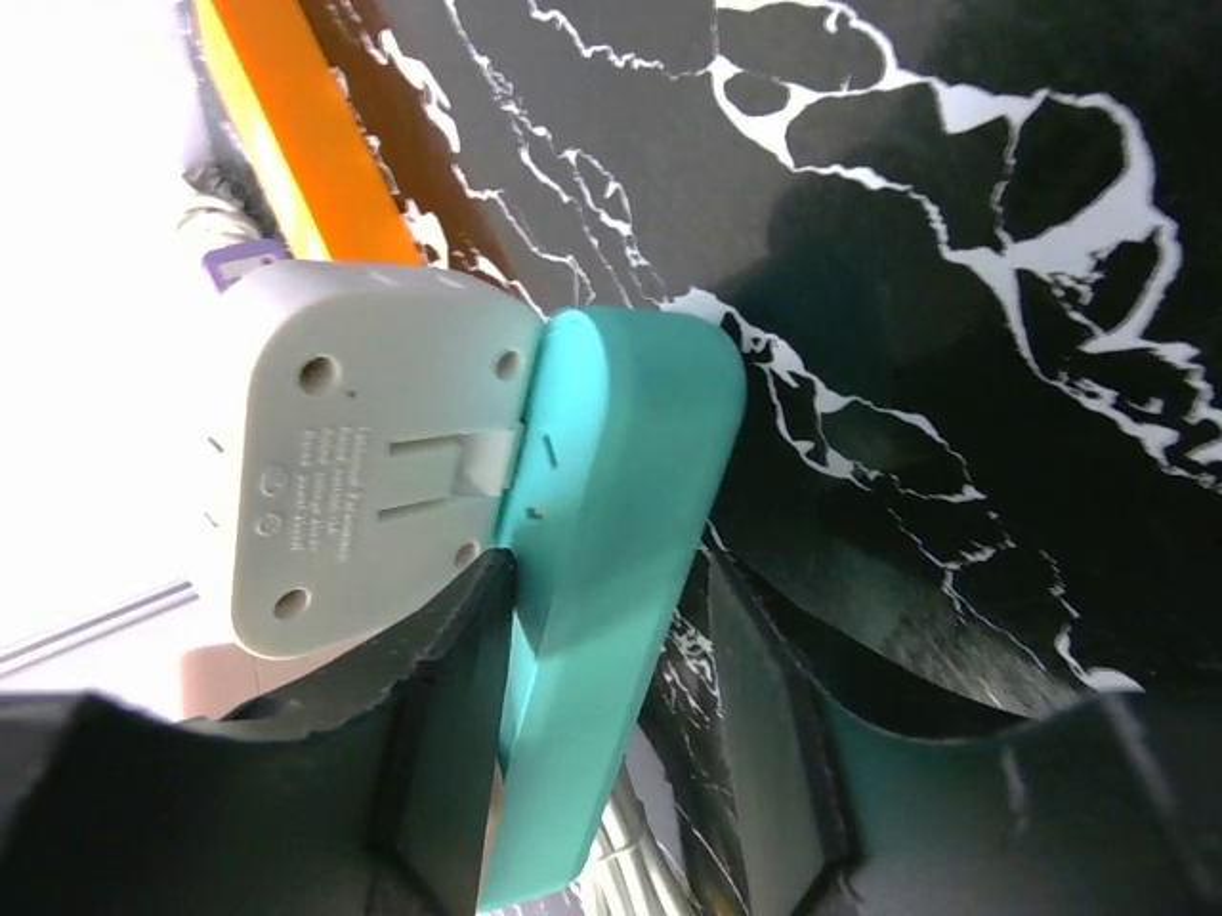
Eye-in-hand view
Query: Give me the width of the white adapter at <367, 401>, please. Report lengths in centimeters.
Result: 5.3 centimeters
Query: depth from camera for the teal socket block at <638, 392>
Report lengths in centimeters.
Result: 12.1 centimeters
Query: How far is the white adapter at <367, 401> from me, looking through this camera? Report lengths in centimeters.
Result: 11.9 centimeters
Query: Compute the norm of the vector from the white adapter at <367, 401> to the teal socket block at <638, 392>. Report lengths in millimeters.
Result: 43 millimeters
